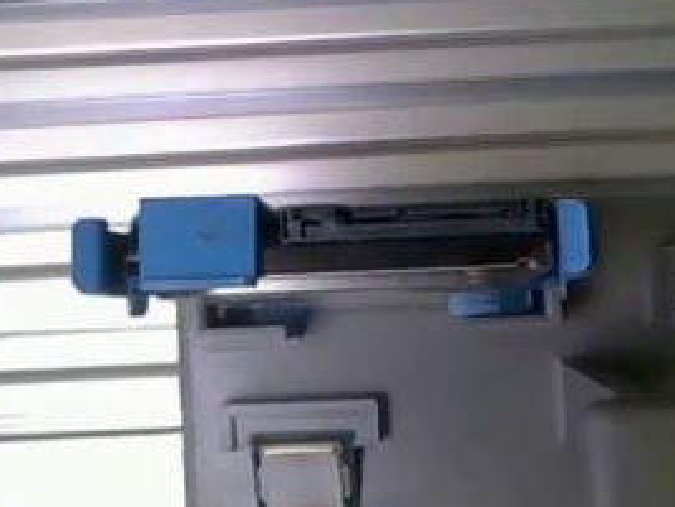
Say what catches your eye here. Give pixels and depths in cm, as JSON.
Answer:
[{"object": "blue caddy", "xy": [326, 243], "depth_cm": 22.6}]

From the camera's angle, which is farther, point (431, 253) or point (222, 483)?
point (222, 483)

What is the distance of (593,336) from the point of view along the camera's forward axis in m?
0.36

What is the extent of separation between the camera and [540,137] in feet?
1.23

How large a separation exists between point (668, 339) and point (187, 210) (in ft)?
0.69

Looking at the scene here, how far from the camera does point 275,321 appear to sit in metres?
0.36

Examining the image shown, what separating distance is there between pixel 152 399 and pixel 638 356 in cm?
18.4

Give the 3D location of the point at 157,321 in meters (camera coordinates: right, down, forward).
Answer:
(-0.067, 0.026, 0.387)

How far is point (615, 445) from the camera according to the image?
0.23 metres

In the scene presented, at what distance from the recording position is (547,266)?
0.22 m

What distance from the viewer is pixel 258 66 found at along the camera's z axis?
387 mm

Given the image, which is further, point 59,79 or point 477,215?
point 59,79

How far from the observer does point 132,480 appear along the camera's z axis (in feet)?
1.27

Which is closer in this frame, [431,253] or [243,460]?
[431,253]

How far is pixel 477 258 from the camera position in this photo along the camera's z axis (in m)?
0.22

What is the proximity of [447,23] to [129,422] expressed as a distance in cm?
19.4

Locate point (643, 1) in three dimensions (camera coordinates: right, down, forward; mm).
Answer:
(116, -96, 373)

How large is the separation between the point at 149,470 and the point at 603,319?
0.18m
